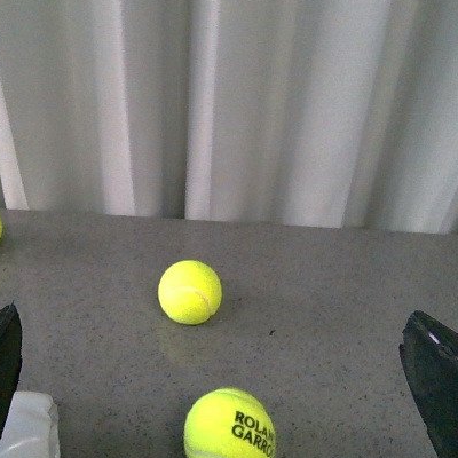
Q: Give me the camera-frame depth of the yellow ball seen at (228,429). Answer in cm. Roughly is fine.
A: 32 centimetres.
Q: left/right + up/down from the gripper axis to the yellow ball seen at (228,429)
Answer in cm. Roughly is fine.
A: 4 centimetres to the right and 22 centimetres down.
